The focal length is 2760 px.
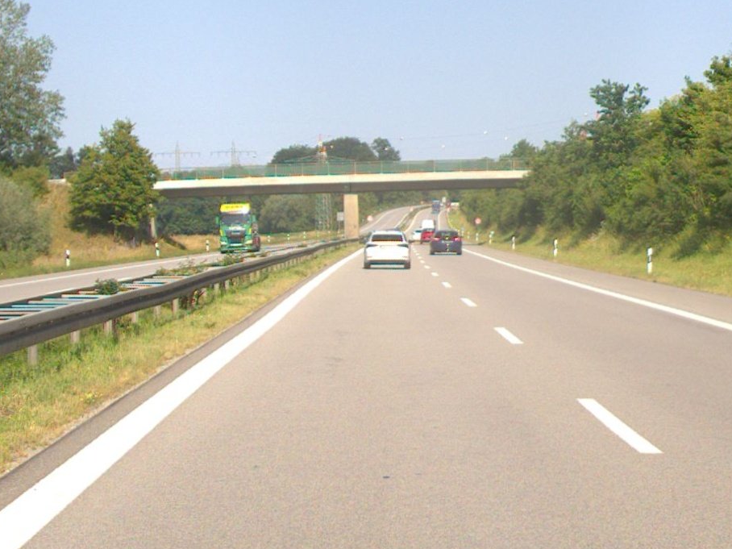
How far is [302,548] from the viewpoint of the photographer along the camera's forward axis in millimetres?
13072

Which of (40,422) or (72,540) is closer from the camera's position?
(72,540)

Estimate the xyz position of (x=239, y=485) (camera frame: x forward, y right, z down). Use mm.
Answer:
(16135, -740, 1222)

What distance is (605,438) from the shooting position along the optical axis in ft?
64.0

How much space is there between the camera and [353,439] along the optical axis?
19473 mm

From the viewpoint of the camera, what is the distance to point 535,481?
647 inches

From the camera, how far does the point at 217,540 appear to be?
1343 cm

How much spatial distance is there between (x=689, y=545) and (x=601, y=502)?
1.83 m

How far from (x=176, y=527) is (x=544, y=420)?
7882 millimetres

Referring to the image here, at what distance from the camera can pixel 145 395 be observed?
24.3 metres

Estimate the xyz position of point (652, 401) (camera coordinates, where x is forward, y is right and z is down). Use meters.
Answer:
(23.73, 2.46, 1.09)

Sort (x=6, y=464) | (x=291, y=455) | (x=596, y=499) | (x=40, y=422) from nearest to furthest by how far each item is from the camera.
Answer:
(x=596, y=499)
(x=6, y=464)
(x=291, y=455)
(x=40, y=422)

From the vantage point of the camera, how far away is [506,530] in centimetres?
1389

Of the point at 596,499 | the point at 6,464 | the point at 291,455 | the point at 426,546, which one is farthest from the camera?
the point at 291,455

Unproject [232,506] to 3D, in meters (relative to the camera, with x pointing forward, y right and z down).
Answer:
(14.91, -0.72, 1.24)

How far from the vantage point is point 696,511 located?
48.4 feet

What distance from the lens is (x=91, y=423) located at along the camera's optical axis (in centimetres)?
2084

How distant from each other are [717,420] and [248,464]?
209 inches

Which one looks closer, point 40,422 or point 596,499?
point 596,499

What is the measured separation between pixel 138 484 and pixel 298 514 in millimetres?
1777

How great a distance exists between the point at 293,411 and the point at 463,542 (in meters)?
9.08

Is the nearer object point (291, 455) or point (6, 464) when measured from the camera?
point (6, 464)

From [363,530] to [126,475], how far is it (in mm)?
3153
